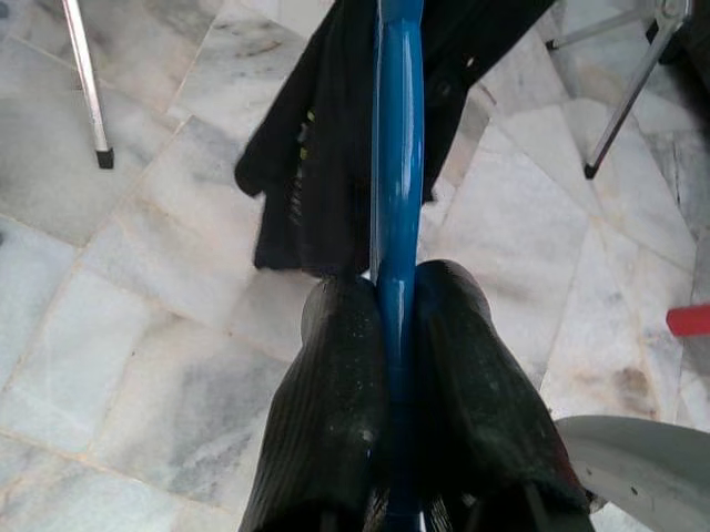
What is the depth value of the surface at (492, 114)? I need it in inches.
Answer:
43.7 inches
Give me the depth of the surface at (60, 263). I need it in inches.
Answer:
28.5 inches
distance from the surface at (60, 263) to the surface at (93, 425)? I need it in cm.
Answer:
26.3 centimeters
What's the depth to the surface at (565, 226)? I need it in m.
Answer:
1.075 meters
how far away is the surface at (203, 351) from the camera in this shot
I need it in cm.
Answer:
75.1 centimeters
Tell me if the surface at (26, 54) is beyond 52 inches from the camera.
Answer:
No
